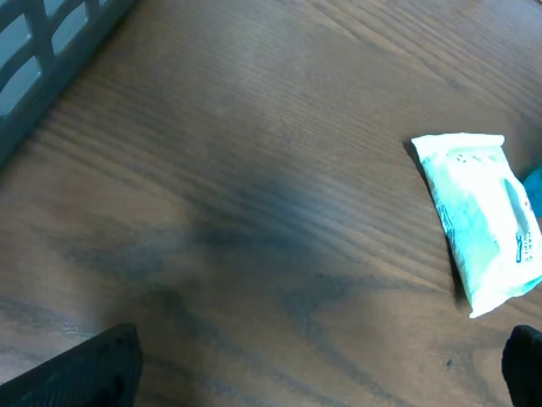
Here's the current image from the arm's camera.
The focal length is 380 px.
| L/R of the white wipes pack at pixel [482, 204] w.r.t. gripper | right |
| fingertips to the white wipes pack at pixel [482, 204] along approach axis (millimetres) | 146 |
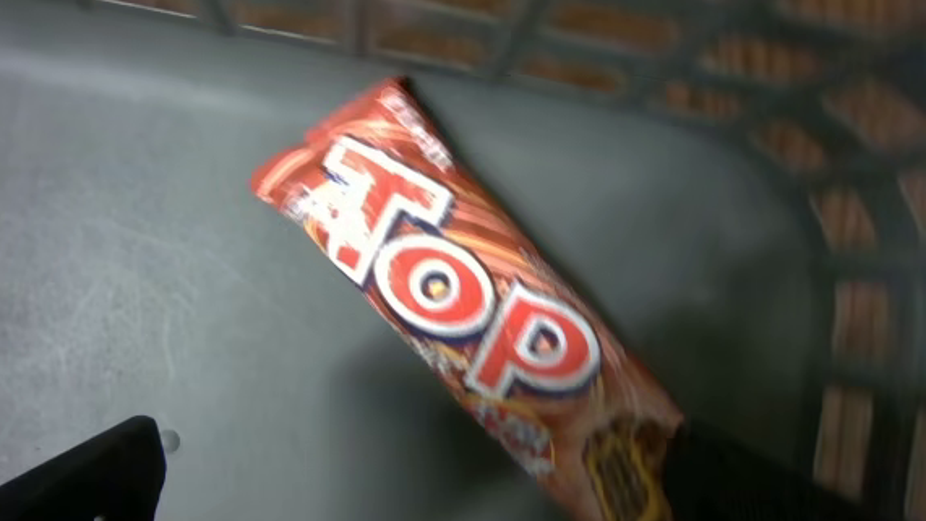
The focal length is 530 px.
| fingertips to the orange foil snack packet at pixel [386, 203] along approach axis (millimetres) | 59 |
